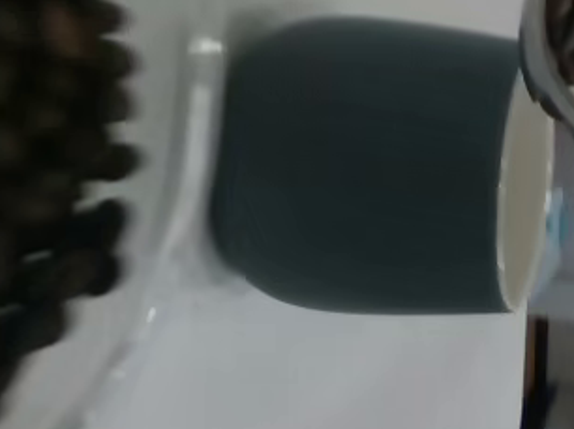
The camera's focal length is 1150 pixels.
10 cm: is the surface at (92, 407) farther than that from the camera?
yes

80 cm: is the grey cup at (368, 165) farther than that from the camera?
no

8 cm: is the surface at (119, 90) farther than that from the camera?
yes

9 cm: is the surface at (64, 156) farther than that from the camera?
yes

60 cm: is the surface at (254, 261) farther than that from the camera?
no

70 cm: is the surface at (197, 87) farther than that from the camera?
no

